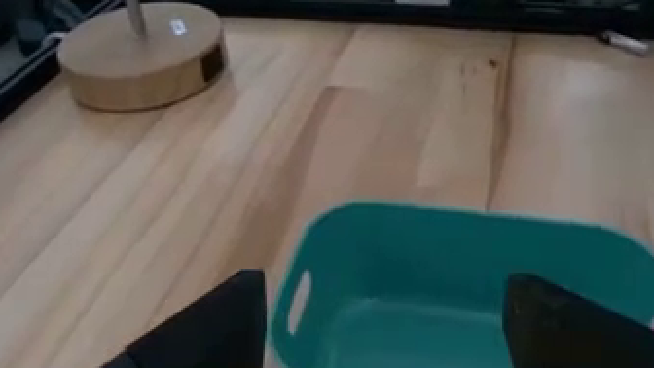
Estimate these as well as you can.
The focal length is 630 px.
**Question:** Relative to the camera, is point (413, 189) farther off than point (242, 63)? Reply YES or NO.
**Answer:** NO.

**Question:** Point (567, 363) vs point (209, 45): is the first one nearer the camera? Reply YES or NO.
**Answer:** YES.

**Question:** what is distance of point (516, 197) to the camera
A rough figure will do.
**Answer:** Approx. 39 cm.

